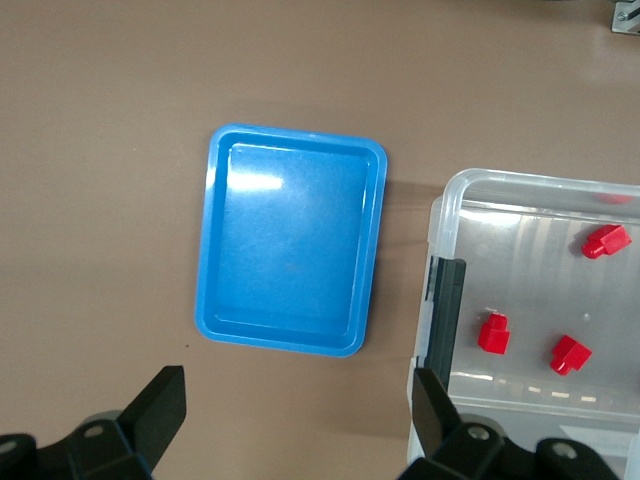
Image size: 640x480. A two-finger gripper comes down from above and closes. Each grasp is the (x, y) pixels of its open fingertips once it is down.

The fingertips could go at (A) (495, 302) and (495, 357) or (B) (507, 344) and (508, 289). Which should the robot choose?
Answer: A

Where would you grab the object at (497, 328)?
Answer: [[476, 352], [507, 309]]

